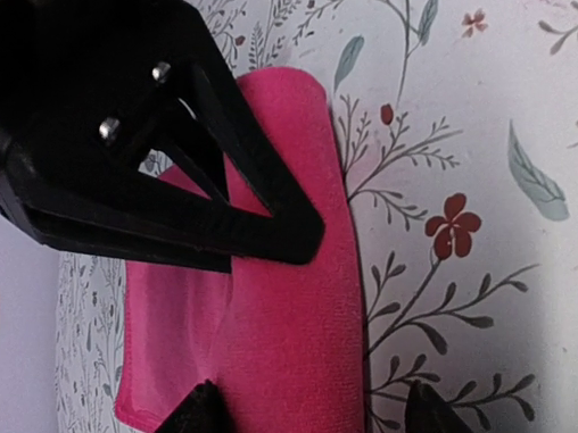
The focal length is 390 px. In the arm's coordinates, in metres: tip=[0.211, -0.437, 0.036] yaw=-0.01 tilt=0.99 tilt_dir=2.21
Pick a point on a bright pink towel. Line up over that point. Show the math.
Bright pink towel: pixel (271, 331)
Where the gripper would land: (313, 403)
Error right in the image ≈ -0.009 m
Error up in the image ≈ 0.020 m
Image right, in the arm's axes = (cos(yaw), sin(yaw)) = (cos(-0.01), sin(-0.01)) = (1.000, -0.010)
Image up, in the arm's axes = (-sin(yaw), cos(yaw)) = (0.010, 1.000)
Move = error right × image right + error up × image up = -0.009 × (1.000, -0.010) + 0.020 × (0.010, 1.000) = (-0.009, 0.020) m
Target = tip + move = (0.211, -0.437) + (-0.009, 0.020) = (0.202, -0.417) m
Distance to move = √((-0.009)² + 0.020²) = 0.022 m
Lined up before moving (within 0.02 m)? 0.022 ≥ 0.02, so no
